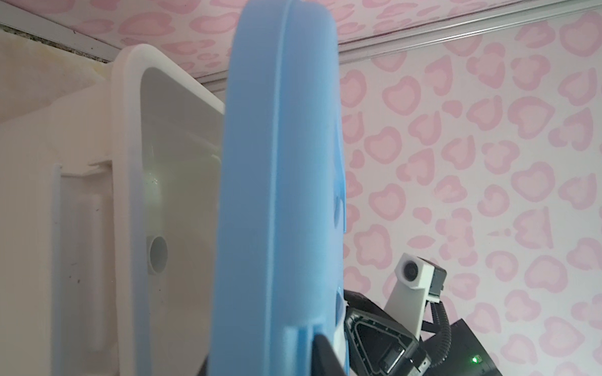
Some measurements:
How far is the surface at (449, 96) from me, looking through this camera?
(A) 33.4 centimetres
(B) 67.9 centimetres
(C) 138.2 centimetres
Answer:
B
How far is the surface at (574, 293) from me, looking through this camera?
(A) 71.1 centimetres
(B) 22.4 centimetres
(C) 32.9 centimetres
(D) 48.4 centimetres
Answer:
A
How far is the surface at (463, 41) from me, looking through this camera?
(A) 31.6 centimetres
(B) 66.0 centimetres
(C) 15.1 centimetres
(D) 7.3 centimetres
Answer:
B
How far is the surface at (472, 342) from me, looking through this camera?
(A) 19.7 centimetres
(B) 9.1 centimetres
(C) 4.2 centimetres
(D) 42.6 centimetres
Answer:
D
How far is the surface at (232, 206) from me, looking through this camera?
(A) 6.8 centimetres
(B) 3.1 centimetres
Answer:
A
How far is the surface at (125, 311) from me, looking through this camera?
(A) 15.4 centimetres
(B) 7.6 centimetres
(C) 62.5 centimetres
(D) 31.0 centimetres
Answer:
A
